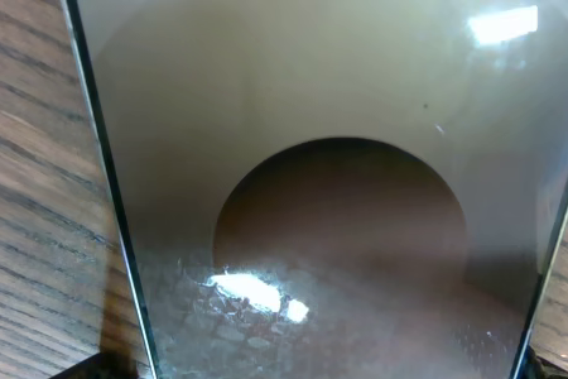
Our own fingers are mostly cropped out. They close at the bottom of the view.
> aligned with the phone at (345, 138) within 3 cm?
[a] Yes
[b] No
b
